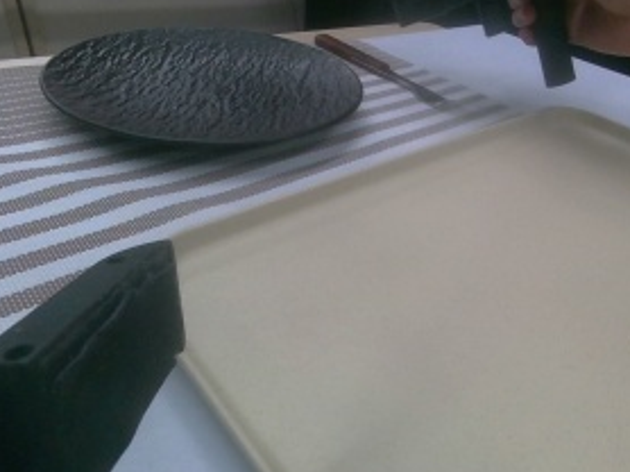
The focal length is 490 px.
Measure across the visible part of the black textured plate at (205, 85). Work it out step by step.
Real span ≈ 20.2 cm
Edge pixels: (41, 78), (360, 93)
Span in pixels = √((360 − 41)² + (93 − 78)²) = 319 px
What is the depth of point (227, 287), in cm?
20.7
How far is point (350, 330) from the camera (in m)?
0.20
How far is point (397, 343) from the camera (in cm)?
19.5
